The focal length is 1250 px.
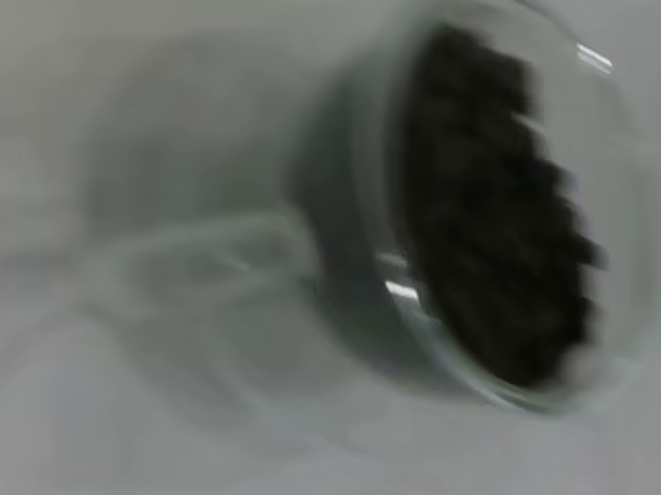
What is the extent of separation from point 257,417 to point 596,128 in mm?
103

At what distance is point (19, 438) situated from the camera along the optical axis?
0.26m

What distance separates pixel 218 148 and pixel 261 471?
76mm

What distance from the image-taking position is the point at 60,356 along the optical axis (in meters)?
0.27

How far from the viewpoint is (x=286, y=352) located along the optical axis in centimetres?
30.0

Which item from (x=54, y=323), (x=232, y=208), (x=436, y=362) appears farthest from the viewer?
(x=232, y=208)

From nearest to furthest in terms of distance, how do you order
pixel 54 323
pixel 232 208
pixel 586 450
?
1. pixel 54 323
2. pixel 232 208
3. pixel 586 450

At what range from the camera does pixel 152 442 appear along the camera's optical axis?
0.28m

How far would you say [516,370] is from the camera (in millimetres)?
238

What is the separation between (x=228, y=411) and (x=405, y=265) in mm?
89

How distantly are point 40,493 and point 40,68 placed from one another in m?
0.09

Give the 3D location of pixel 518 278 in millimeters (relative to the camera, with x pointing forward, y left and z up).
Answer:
(255, -38, -6)

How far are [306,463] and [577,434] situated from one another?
103mm

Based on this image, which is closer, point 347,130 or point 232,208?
point 347,130

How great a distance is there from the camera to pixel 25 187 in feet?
0.88

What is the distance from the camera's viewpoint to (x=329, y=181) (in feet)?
0.76

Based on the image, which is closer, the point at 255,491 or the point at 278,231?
the point at 278,231

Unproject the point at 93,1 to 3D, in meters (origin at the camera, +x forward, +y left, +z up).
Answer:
(0.287, 0.052, 0.054)

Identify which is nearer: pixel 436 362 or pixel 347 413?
pixel 436 362

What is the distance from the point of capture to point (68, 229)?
27.3 centimetres

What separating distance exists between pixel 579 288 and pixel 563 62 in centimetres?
4.9

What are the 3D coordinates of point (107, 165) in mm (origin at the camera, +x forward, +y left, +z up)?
(282, 48, 18)

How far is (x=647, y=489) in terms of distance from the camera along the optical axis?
0.39m
